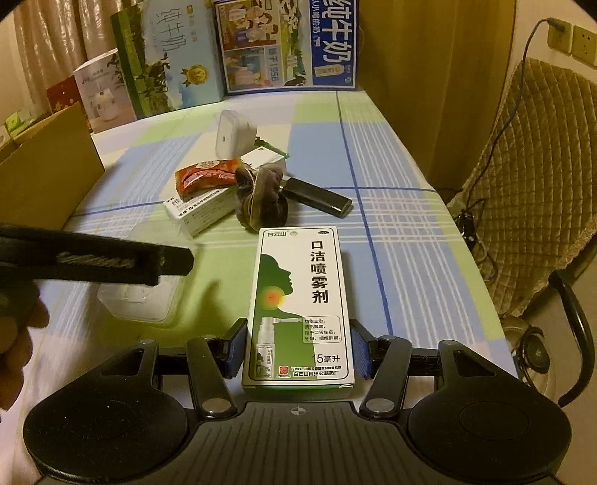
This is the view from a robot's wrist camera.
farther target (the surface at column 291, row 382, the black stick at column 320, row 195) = black stick at column 320, row 195
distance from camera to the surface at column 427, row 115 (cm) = 64.4
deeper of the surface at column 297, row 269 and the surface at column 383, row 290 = surface at column 383, row 290
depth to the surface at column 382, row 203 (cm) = 26.6
